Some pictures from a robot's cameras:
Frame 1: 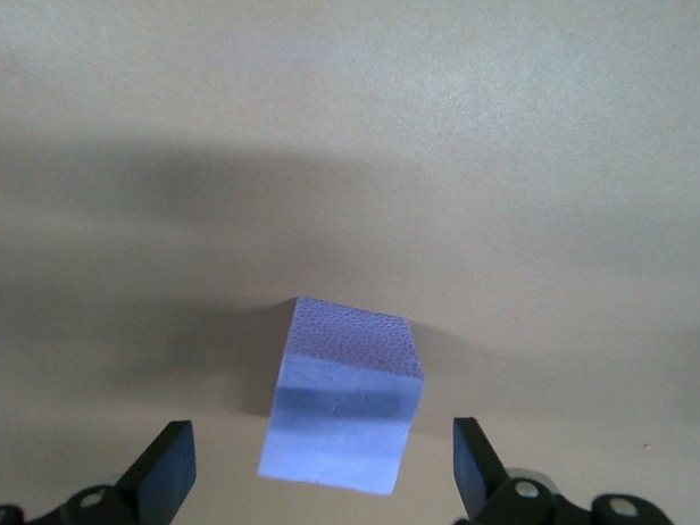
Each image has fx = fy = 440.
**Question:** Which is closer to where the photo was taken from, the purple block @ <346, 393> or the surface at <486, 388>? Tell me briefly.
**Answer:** Closer: the purple block @ <346, 393>

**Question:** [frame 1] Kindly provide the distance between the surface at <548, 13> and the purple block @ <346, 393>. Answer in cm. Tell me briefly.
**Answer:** Around 18 centimeters.

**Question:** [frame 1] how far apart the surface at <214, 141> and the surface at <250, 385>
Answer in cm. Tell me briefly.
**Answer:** Estimated: 13 centimeters.

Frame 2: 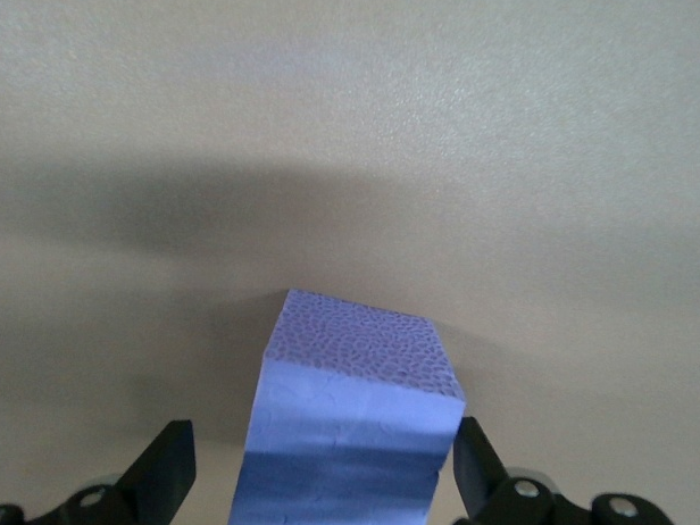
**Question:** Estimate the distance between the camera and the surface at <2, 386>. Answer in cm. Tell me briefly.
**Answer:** 19 centimeters from the camera.

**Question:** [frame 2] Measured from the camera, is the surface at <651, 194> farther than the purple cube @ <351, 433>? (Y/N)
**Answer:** Y.

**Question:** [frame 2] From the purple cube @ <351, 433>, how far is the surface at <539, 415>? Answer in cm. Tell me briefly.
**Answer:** ~11 centimeters

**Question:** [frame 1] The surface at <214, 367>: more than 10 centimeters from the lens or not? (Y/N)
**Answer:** Y.

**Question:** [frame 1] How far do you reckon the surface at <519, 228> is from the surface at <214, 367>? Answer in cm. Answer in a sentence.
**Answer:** I'd say 17 centimeters.

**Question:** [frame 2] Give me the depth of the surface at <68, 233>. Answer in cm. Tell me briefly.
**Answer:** 17 centimeters.

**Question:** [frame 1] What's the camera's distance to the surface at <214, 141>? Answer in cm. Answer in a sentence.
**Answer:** That's 20 centimeters.

